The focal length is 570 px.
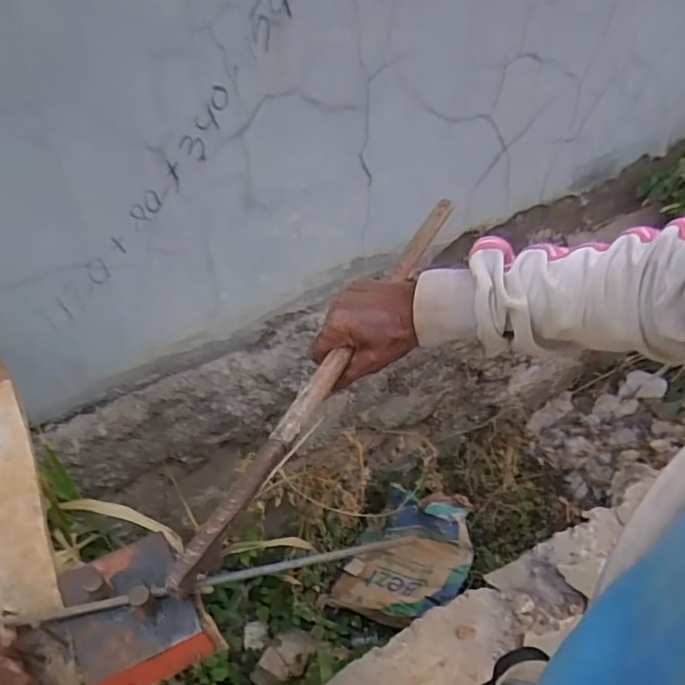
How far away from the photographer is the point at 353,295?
0.554 m

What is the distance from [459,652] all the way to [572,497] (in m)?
1.079

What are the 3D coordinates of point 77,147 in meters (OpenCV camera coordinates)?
(-0.448, -0.306, 1.007)

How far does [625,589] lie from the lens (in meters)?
0.279

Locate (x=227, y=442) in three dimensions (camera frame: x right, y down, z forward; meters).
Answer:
(-0.326, 0.290, 1.540)

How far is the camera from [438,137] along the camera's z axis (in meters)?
1.578

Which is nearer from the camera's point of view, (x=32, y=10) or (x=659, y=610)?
(x=659, y=610)

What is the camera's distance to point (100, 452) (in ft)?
4.310

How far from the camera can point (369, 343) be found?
545mm

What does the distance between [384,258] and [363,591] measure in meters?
1.052

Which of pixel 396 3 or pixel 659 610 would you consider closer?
pixel 659 610

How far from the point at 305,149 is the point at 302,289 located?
0.348 m

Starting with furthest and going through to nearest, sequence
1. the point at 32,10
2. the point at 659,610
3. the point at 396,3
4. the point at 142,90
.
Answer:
1. the point at 396,3
2. the point at 142,90
3. the point at 32,10
4. the point at 659,610

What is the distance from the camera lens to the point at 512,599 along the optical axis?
1388mm

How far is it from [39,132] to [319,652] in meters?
1.560

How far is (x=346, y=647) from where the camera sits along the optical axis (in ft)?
5.591

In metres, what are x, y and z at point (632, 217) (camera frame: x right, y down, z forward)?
(1.071, -0.422, 2.374)

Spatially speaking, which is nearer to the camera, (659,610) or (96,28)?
(659,610)

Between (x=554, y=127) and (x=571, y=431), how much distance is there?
1.139 metres

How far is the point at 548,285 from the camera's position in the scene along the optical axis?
50.2cm

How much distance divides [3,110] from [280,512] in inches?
49.75

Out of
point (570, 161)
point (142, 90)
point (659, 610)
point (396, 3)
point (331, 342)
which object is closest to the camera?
point (659, 610)

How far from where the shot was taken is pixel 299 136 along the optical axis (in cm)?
130.7
